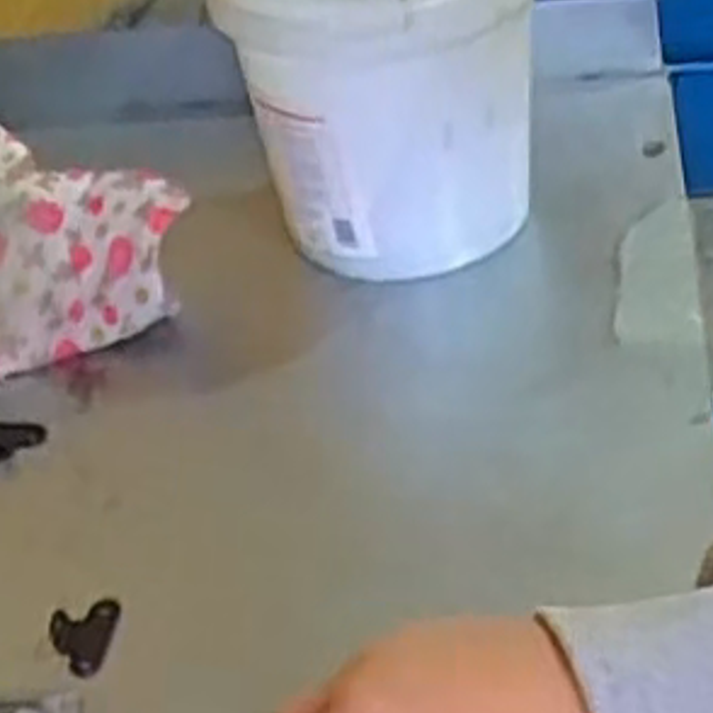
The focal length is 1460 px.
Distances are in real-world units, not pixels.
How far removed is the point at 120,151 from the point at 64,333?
196 mm

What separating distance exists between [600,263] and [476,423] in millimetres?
106

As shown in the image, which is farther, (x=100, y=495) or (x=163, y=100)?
(x=163, y=100)

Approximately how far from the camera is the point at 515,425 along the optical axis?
0.510m

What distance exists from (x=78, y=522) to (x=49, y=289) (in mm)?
102

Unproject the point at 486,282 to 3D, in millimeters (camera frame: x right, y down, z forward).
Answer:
(51, -29, 572)

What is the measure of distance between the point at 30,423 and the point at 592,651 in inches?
11.28

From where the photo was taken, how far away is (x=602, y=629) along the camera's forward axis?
32.6 cm

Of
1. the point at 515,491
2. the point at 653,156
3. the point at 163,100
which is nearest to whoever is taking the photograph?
the point at 515,491

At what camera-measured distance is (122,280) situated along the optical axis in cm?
55.6

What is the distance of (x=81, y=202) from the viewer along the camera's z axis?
569 millimetres

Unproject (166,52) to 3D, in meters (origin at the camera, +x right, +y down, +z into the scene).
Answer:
(-0.088, -0.141, 0.692)

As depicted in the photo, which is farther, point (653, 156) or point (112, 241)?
point (653, 156)

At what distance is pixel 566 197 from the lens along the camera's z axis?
2.046 ft

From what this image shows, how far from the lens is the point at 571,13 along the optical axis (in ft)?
2.186

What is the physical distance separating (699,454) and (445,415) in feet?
0.298

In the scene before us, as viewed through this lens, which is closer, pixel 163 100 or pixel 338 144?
pixel 338 144

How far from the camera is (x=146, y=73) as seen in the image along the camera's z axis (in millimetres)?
704

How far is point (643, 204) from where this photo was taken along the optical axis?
603 mm

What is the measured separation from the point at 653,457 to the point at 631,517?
0.075ft

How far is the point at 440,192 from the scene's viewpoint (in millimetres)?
561

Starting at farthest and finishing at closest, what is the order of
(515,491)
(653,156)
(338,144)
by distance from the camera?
(653,156)
(338,144)
(515,491)

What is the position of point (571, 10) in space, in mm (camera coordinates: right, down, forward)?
(98, -158, 665)
